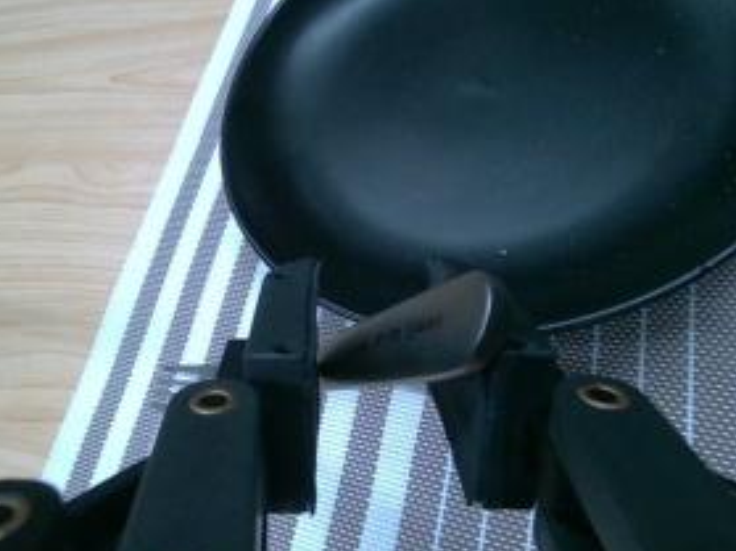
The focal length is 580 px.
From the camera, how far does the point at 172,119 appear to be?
29.1 cm

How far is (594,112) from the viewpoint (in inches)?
8.19

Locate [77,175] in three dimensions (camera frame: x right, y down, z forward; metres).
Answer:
(-0.157, -0.054, 0.297)

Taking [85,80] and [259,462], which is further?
[85,80]

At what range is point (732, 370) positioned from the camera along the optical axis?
170mm

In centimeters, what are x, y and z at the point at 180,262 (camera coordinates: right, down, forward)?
(-8.3, -0.6, 25.0)

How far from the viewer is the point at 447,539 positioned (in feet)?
0.569

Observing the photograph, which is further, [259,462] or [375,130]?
[375,130]

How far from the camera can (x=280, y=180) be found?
0.752 feet

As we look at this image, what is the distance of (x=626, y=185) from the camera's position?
193 mm

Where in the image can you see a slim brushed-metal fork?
[415, 336]

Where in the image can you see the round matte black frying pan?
(547, 109)

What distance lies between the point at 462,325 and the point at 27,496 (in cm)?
5.5

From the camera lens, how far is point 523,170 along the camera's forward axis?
20.7cm

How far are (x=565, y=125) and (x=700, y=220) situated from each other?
0.195ft

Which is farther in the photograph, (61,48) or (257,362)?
(61,48)

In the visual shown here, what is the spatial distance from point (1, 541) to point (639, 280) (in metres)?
0.159

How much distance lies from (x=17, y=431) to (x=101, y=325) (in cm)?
5.7

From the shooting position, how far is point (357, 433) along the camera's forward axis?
195mm
